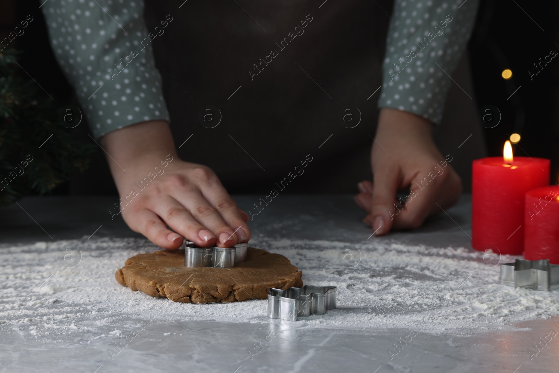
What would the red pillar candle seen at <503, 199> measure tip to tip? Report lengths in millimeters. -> around 111 millimeters
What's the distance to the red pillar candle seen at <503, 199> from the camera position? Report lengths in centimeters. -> around 84.0 centimeters
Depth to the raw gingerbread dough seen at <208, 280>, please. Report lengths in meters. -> around 0.719 meters
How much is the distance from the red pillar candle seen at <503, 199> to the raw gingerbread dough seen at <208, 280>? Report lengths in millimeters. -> around 323 millimeters
